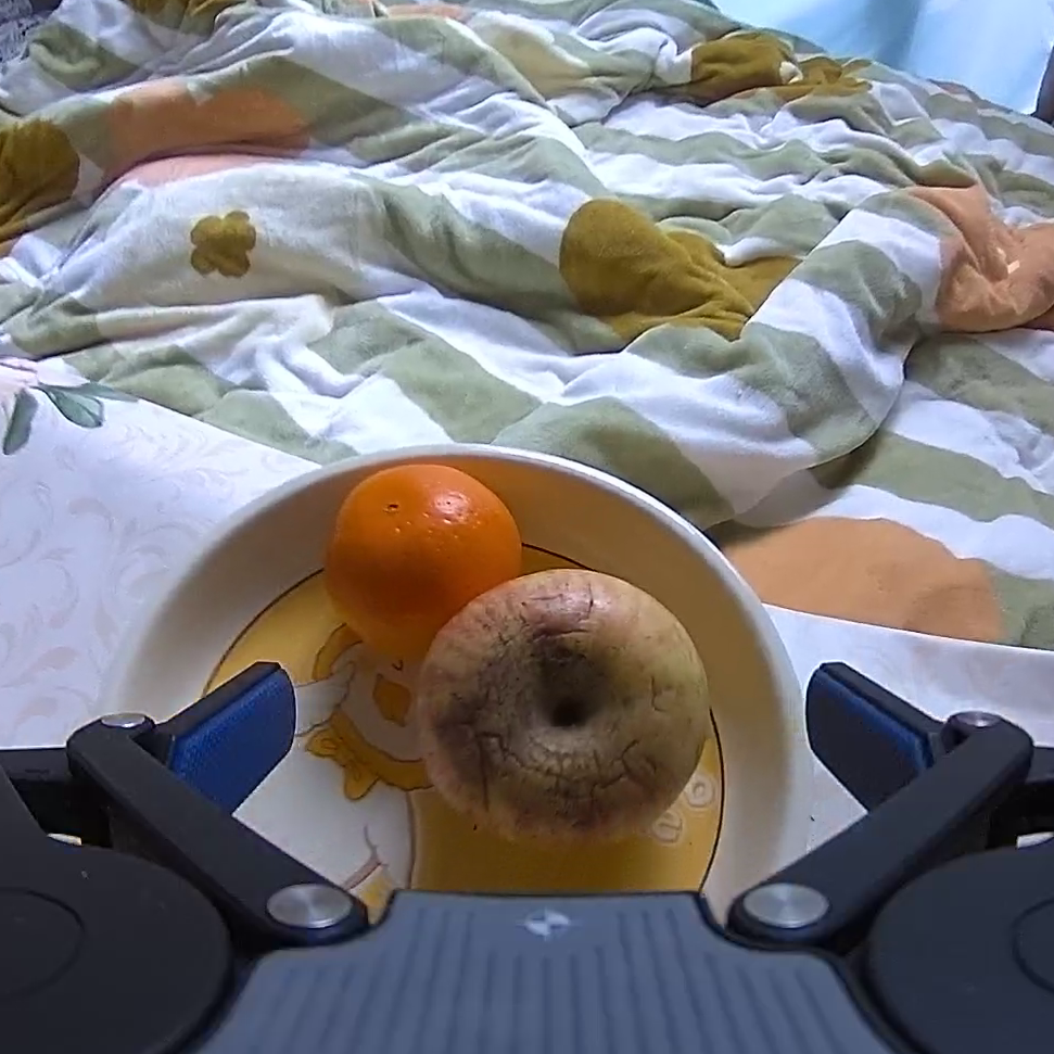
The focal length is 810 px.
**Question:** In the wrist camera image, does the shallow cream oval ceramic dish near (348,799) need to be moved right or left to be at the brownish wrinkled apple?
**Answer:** right

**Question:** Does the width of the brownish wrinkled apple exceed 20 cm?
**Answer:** no

